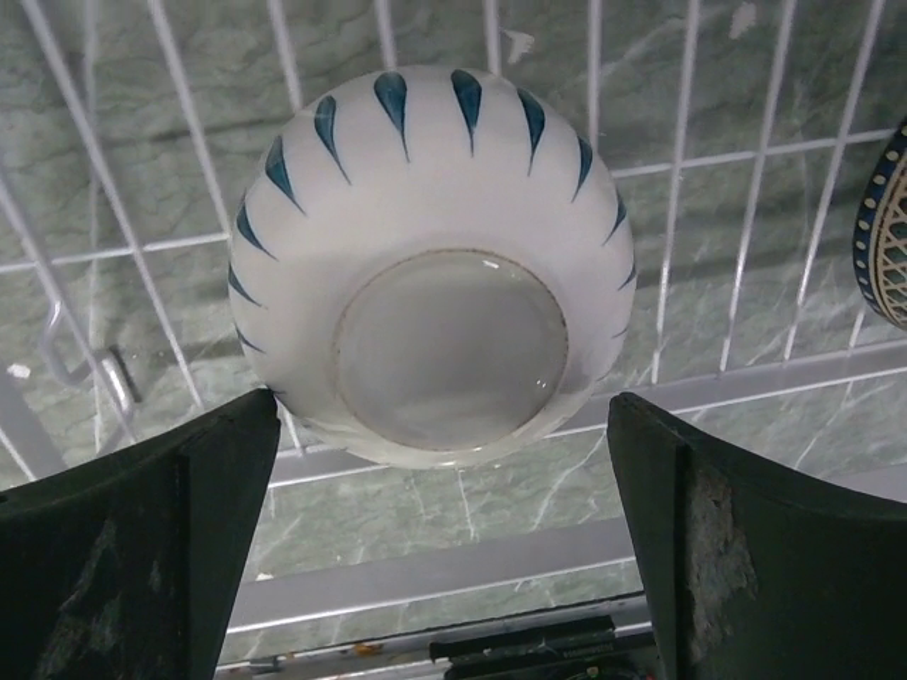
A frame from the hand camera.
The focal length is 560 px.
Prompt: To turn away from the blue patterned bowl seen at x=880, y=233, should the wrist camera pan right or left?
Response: left

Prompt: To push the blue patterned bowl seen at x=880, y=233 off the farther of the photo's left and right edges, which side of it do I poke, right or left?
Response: right

